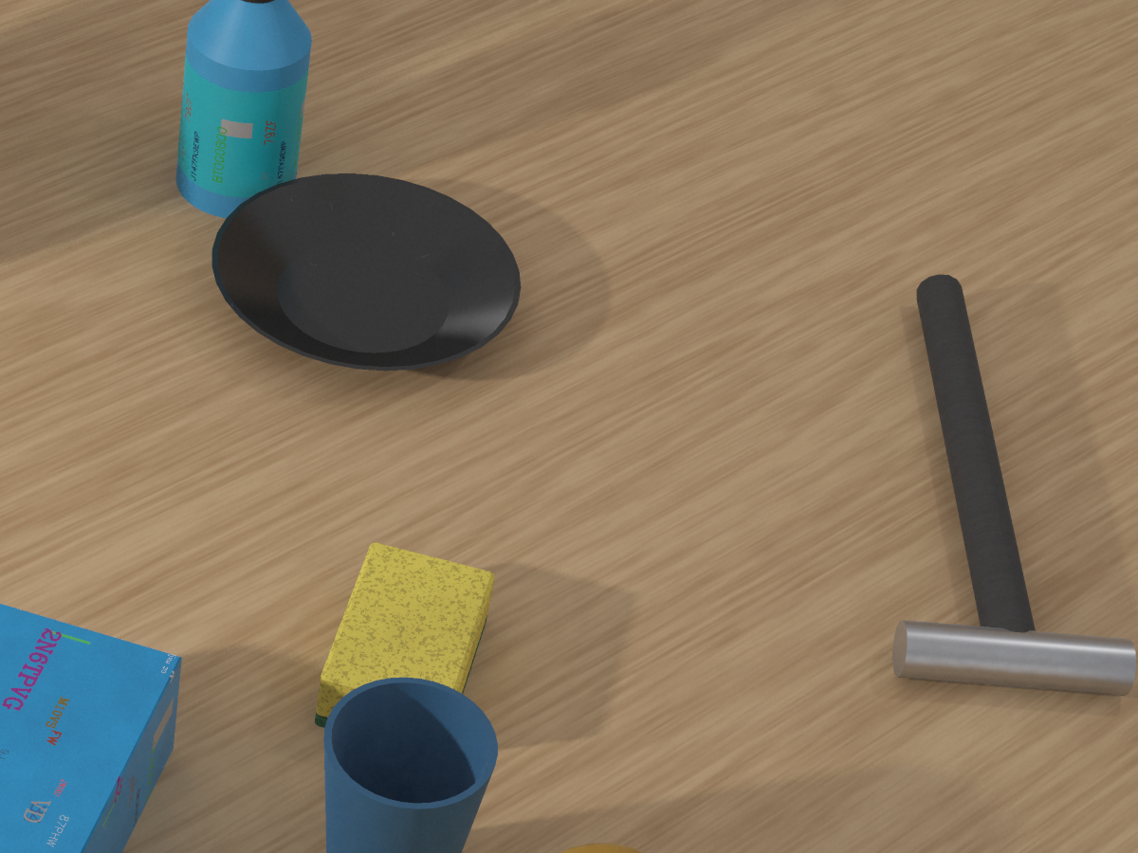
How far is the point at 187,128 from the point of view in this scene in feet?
4.971

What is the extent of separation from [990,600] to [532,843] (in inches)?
10.55

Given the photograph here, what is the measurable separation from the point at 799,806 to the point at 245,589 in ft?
0.895

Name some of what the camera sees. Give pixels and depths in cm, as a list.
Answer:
- plate (366, 272): 151.4 cm
- sponge (407, 624): 129.0 cm

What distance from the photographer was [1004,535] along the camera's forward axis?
1406 mm

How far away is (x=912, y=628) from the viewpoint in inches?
52.99

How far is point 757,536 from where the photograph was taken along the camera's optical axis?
1415 mm

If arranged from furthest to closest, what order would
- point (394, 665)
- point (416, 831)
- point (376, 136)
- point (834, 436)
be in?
point (376, 136), point (834, 436), point (394, 665), point (416, 831)

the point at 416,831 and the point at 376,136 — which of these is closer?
the point at 416,831

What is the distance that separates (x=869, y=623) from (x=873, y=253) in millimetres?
290

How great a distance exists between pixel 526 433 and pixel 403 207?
167 millimetres

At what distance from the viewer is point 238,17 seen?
1470 mm

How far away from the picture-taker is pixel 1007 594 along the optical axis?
4.510 feet

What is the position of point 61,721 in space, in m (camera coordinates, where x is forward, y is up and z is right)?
(1.181, -0.120, -0.207)

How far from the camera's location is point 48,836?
113.7 centimetres

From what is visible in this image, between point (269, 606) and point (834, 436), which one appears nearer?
point (269, 606)

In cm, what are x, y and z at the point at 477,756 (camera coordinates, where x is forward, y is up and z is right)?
(117.7, -13.4, -3.7)

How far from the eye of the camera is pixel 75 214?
4.983 ft
